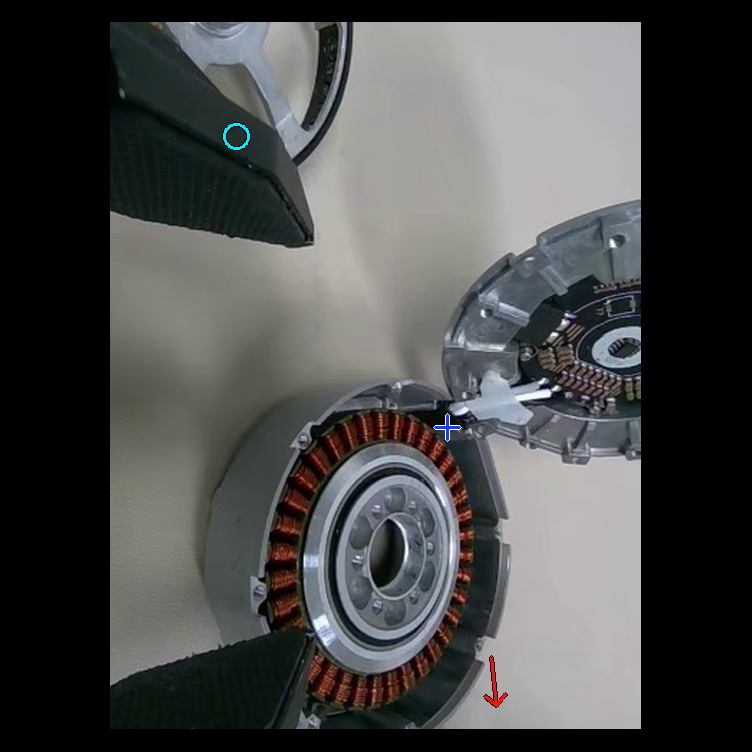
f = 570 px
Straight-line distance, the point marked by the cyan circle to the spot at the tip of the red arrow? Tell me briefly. Estimated: 21.4 centimeters.
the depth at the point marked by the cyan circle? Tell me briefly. Maybe 6.9 centimeters.
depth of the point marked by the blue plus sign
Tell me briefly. Roughly 16.4 centimeters from the viewpoint.
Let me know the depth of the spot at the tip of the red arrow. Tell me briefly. About 20.6 centimeters from the camera.
